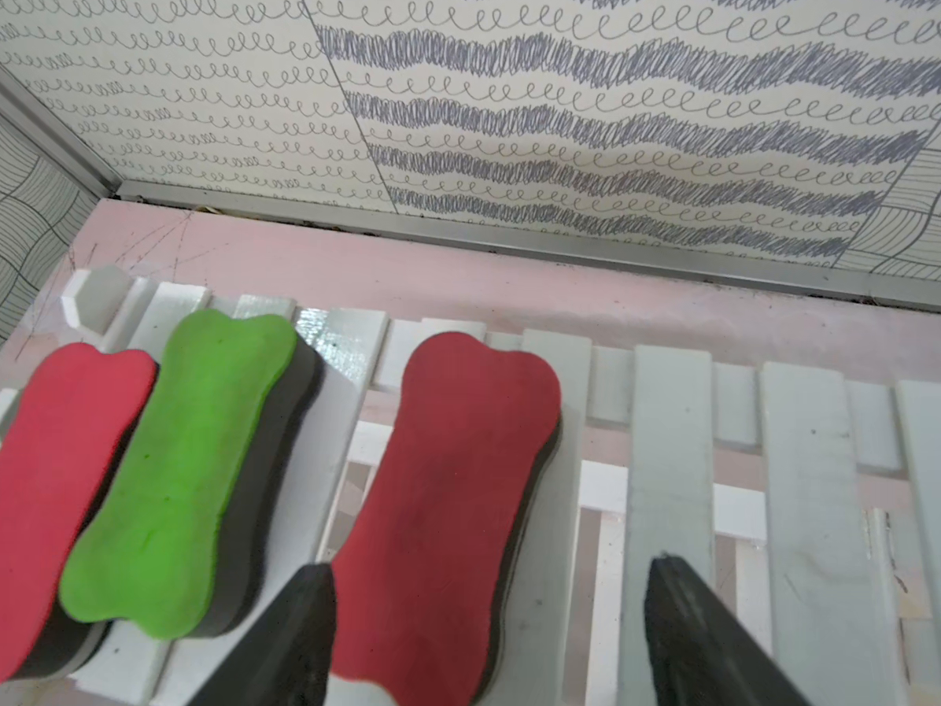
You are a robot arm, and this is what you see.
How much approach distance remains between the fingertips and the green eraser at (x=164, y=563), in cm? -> It's 1.4 cm.
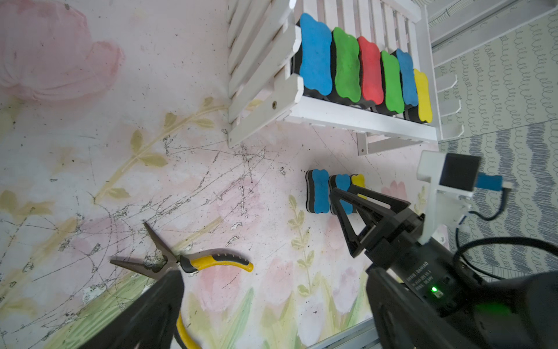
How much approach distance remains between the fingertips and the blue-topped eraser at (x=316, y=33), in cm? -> It's 15.8 cm.
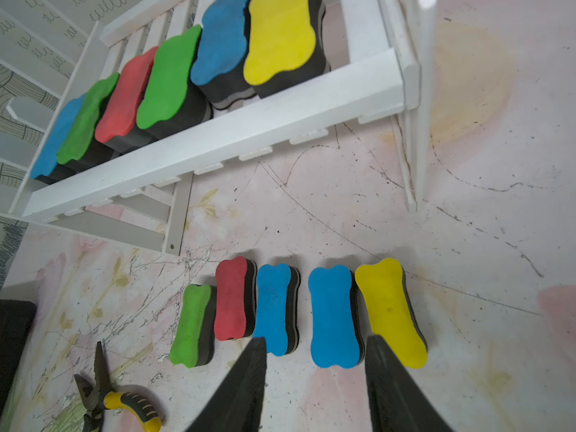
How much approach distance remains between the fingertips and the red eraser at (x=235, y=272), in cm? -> It's 13.0 cm.
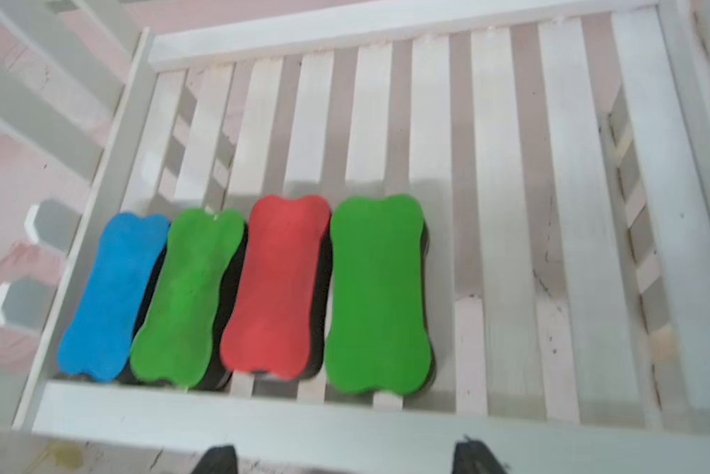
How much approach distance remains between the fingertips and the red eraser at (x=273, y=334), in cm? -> It's 7.8 cm.
